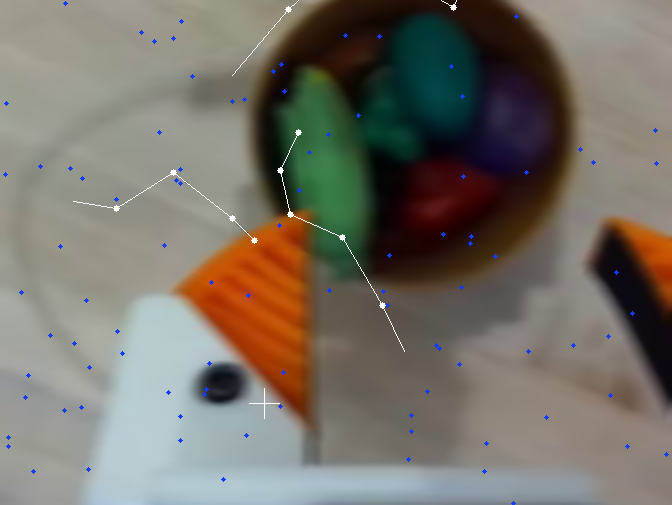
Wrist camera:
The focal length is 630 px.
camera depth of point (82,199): 37.9 centimetres
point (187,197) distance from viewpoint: 38.2 centimetres
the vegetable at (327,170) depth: 28.3 centimetres
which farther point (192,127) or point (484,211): point (192,127)
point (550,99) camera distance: 30.0 centimetres
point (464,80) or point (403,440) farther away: point (403,440)
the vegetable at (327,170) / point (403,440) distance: 19.0 centimetres
